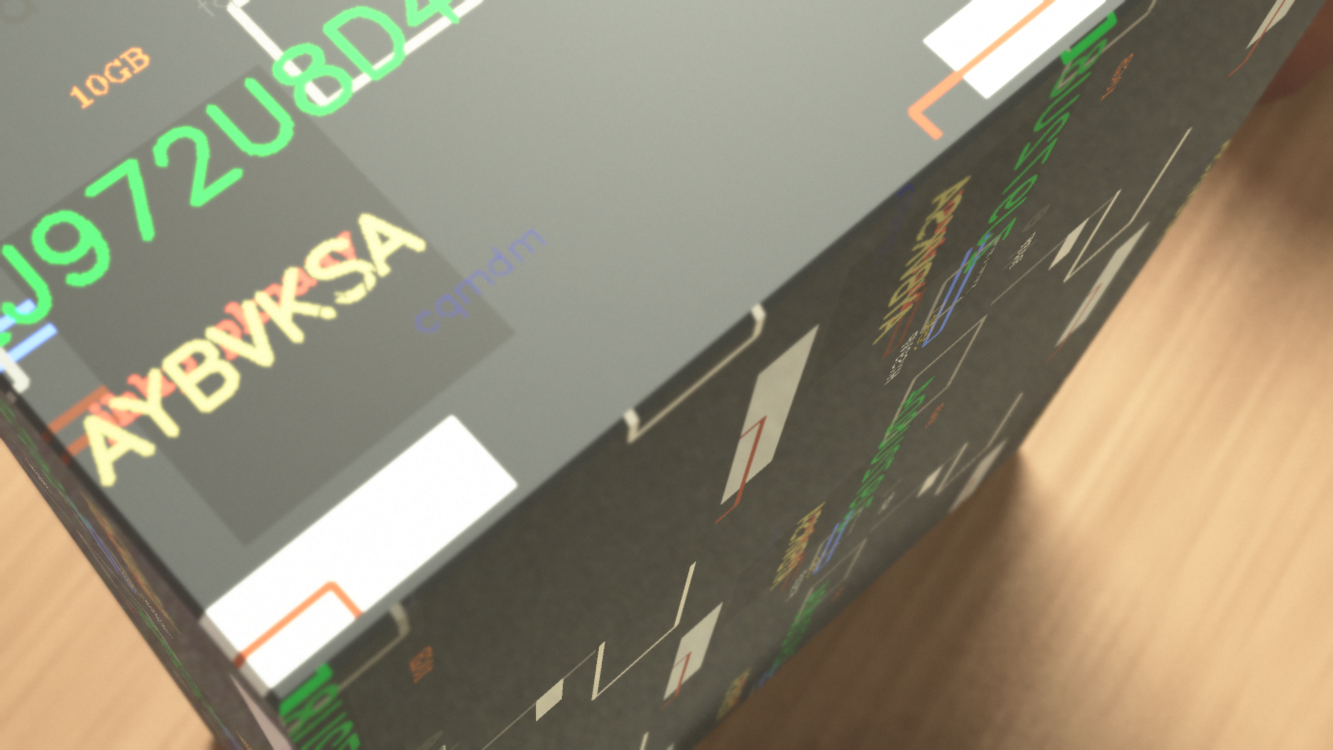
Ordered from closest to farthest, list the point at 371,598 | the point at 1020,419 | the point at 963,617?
the point at 371,598
the point at 1020,419
the point at 963,617

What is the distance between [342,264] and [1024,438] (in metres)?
0.244

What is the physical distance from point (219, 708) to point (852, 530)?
10.4 cm

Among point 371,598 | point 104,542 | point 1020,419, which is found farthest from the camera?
point 1020,419

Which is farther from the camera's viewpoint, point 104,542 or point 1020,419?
point 1020,419

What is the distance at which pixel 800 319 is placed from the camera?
0.507 ft

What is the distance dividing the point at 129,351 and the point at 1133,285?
11.45 inches

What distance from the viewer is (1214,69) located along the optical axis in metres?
0.211

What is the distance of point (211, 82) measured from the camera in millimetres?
149

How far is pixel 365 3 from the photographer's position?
153mm

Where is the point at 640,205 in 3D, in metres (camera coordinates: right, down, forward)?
(-0.002, -0.014, 0.147)

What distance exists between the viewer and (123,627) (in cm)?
34.9

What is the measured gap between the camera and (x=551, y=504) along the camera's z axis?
0.461 feet

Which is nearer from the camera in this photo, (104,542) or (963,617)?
(104,542)

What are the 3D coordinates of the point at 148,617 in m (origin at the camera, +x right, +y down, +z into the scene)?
(-0.058, 0.027, 0.206)

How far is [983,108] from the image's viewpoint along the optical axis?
153 mm

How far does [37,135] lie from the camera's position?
0.478ft

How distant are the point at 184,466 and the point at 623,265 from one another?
37 mm

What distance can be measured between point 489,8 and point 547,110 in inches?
0.43

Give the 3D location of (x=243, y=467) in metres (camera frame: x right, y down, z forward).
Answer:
(-0.031, 0.007, 0.136)

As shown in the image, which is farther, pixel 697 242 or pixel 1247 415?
pixel 1247 415

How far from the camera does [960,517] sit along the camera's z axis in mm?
370

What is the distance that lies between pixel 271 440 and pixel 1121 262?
0.171 metres
